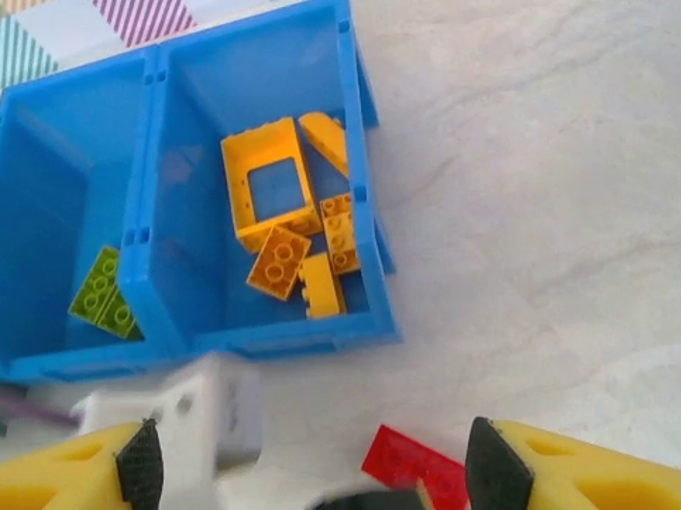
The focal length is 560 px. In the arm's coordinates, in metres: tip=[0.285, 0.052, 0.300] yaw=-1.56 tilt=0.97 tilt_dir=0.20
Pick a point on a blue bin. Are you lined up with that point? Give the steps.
Blue bin: at (240, 76)
Spot straight below the gripper: (412, 495)
Error right in the image ≈ -0.114 m
Error up in the image ≈ 0.315 m
Image right, in the arm's axes = (cos(yaw), sin(yaw)) = (cos(-1.56), sin(-1.56)) = (0.011, -1.000)
Image up, in the arm's axes = (-sin(yaw), cos(yaw)) = (1.000, 0.011)
Move = error right × image right + error up × image up = -0.114 × (0.011, -1.000) + 0.315 × (1.000, 0.011) = (0.314, 0.117) m
Goal = tip + move = (0.285, 0.052) + (0.314, 0.117) = (0.599, 0.169) m
Length of the move = √(0.314² + 0.117²) = 0.335 m
Lined up (within 0.02 m)? 0.335 ≥ 0.02, so no
